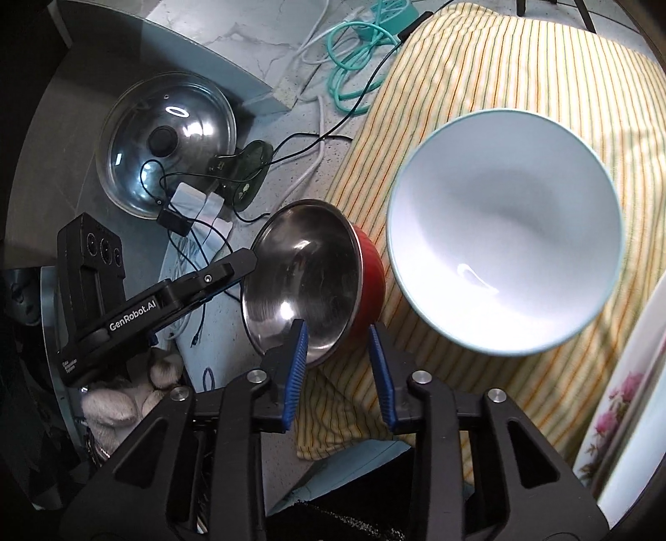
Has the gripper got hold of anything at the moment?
The blue-tipped jaws are open around the edge of a red bowl with a metallic inside, but it isn't clear that they're gripping it.

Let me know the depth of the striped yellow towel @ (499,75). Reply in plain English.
Depth: 5.4 inches.

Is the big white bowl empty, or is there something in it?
It's empty.

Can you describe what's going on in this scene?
A black gripper with blue tips reaches toward a red bowl with a shiny metal interior, next to a white bowl resting on a striped yellowish cloth. To the left are a round metal lid with a dark knob and a tangle of black and white cables, with a coiled teal cord near the top. Part of a white item with a pink floral pattern shows at the right edge.

